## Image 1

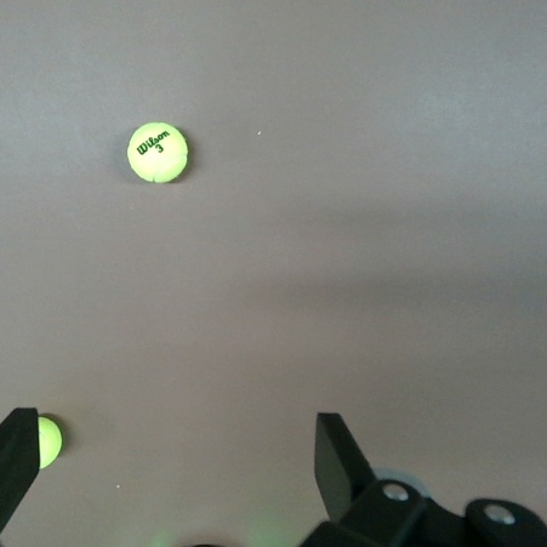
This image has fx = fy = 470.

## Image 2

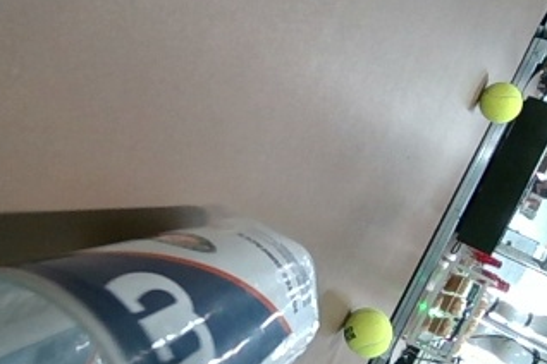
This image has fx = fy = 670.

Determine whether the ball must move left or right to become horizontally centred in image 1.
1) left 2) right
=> 2) right
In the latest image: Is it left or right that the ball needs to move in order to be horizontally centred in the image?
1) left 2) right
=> 1) left
